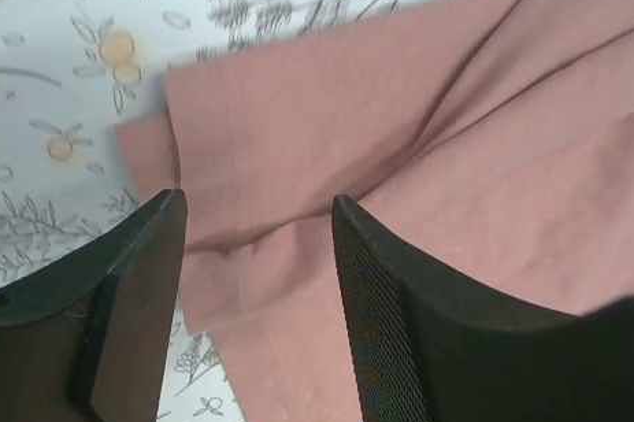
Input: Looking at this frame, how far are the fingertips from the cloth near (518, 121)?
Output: approx. 13.3 centimeters
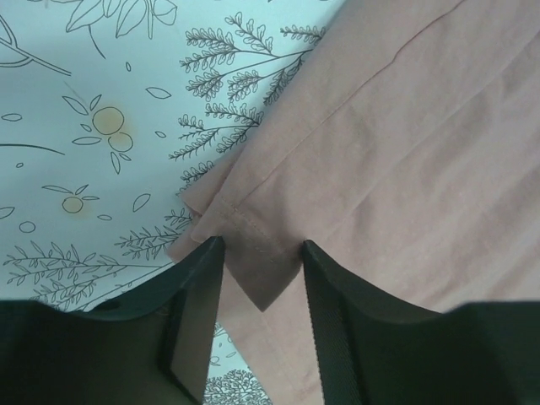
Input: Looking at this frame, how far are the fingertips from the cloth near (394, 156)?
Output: approx. 8.5 centimeters
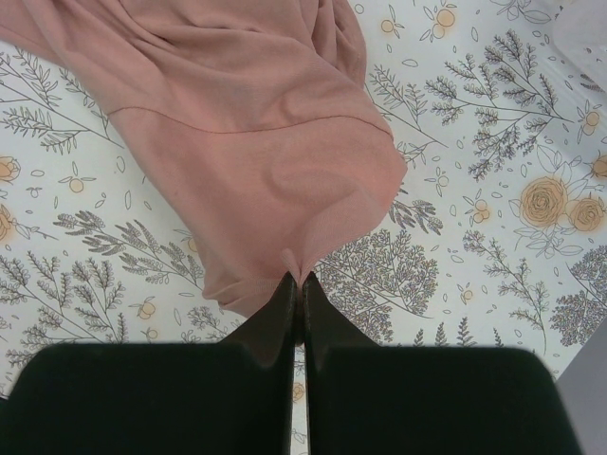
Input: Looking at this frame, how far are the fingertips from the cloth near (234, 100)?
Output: approx. 12.6 centimeters
